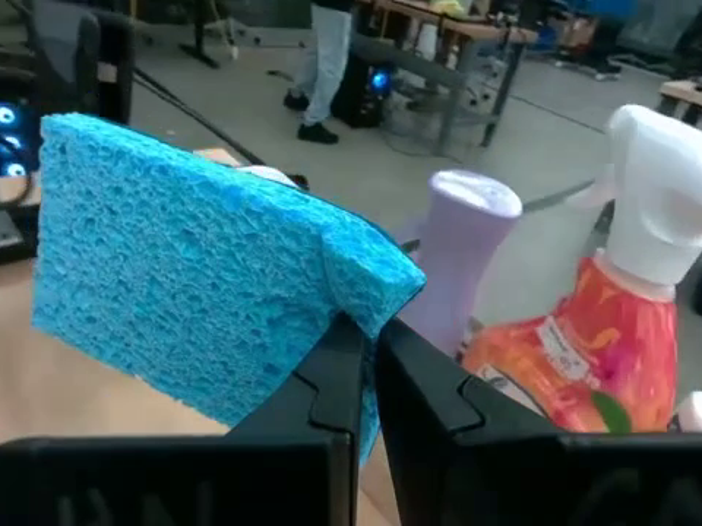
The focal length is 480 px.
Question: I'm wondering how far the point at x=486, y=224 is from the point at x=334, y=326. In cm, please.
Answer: The point at x=486, y=224 lies at a distance from the point at x=334, y=326 of about 18.8 cm.

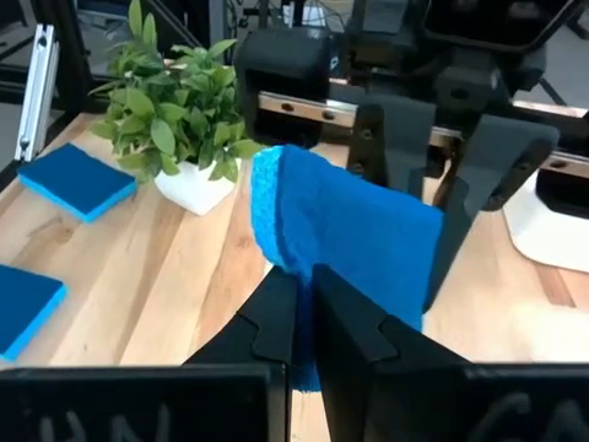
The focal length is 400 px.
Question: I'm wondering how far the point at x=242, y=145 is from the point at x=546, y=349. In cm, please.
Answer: The point at x=242, y=145 lies at a distance from the point at x=546, y=349 of about 27.7 cm.

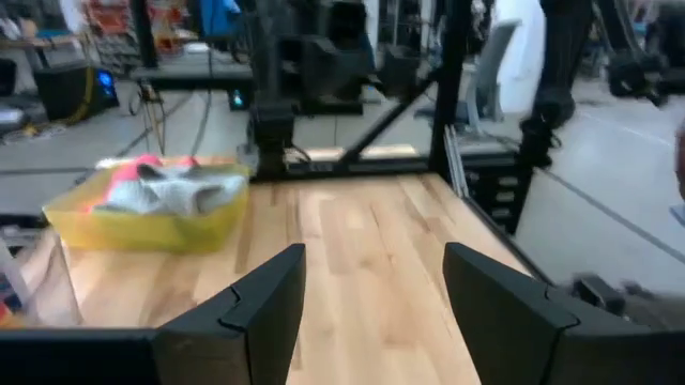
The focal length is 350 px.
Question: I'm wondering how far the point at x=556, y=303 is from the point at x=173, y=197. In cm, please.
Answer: The point at x=556, y=303 lies at a distance from the point at x=173, y=197 of about 49.1 cm.

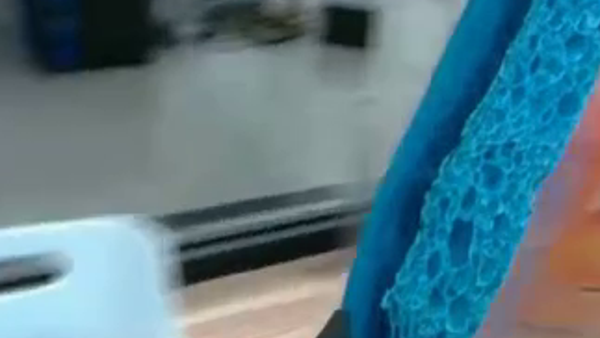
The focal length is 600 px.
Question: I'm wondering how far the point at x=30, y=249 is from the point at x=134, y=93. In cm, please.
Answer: The point at x=30, y=249 lies at a distance from the point at x=134, y=93 of about 225.3 cm.

